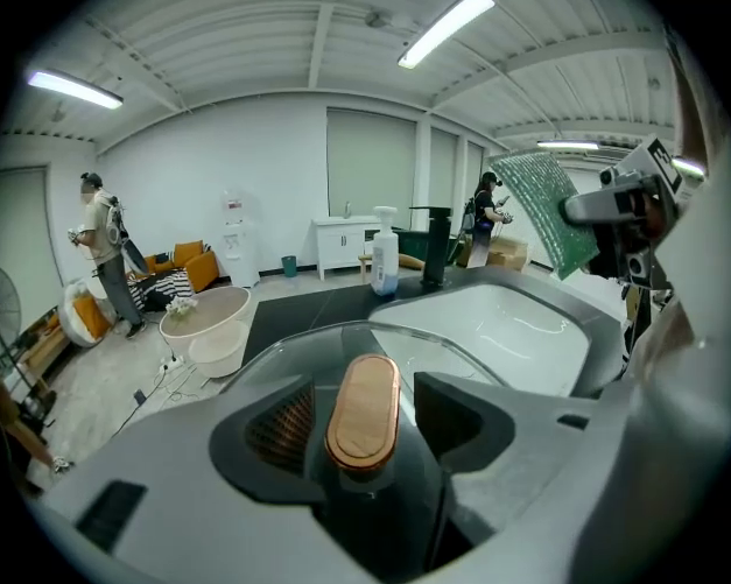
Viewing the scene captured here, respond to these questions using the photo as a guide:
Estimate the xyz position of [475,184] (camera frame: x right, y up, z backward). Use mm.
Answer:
(2431, 2380, -3151)

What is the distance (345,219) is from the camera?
2219mm

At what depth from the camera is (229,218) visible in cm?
184.6

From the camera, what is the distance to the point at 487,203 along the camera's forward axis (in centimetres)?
171.3

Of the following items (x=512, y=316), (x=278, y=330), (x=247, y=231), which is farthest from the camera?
(x=247, y=231)

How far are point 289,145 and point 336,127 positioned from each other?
0.765 metres

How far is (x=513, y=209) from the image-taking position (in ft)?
10.213

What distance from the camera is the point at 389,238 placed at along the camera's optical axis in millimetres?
316

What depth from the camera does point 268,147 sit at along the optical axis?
1.848 meters

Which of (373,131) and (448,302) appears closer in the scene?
(448,302)

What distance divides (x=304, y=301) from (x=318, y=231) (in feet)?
6.524

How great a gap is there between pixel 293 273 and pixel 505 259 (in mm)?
3087

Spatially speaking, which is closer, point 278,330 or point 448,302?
point 278,330

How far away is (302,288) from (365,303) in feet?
6.642

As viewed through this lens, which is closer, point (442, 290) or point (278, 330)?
point (278, 330)

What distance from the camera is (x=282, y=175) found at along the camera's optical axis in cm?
208.9

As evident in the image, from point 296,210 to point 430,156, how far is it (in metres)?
2.619

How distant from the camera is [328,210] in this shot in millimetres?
2521

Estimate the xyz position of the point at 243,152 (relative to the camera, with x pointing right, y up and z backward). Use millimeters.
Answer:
(-1709, 1950, -1746)

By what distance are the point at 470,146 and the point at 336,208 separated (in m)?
3.237

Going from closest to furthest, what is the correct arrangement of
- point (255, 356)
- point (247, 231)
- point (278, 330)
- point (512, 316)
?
point (255, 356) < point (278, 330) < point (512, 316) < point (247, 231)

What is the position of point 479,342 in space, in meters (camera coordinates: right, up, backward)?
(0.186, -0.083, -0.252)

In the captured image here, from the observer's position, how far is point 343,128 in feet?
6.858
